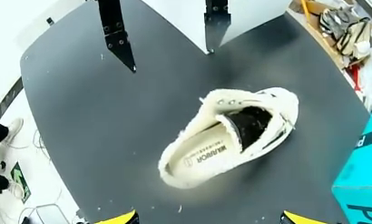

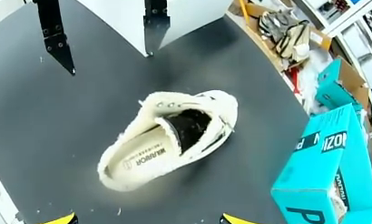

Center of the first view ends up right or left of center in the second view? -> left
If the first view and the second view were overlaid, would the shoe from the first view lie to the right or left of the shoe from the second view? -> right
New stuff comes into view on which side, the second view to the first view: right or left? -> left
